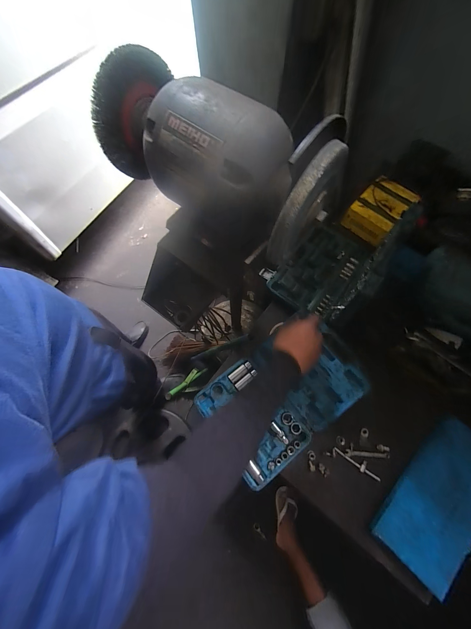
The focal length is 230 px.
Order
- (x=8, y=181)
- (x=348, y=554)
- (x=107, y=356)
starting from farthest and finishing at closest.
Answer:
(x=348, y=554) > (x=8, y=181) > (x=107, y=356)

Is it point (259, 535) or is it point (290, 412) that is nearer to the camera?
point (290, 412)

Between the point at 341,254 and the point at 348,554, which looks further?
the point at 348,554

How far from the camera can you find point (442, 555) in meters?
0.452

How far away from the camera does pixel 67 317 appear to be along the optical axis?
15.03 inches

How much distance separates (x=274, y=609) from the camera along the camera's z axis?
1006mm

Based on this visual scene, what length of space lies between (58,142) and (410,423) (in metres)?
1.659

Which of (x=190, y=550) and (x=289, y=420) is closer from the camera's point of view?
(x=289, y=420)

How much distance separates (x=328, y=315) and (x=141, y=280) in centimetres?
133.2

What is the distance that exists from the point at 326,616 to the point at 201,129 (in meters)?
1.552

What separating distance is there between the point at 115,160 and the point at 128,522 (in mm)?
434

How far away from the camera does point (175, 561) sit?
1144mm

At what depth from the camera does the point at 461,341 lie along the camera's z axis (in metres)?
0.597

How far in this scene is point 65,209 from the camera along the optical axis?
49.02 inches

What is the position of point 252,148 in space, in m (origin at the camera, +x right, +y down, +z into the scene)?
(0.018, -0.171, 0.239)

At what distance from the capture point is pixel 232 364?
0.601m

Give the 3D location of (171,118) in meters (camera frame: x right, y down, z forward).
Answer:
(-0.068, -0.208, 0.246)

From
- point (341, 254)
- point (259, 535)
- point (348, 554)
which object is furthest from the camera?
point (348, 554)

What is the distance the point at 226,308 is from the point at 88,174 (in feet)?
3.369

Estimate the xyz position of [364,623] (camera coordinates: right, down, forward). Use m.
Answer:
(0.595, 1.424, 1.072)

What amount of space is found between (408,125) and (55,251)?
1.653m

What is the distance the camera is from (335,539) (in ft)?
4.381

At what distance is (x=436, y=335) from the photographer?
23.93 inches
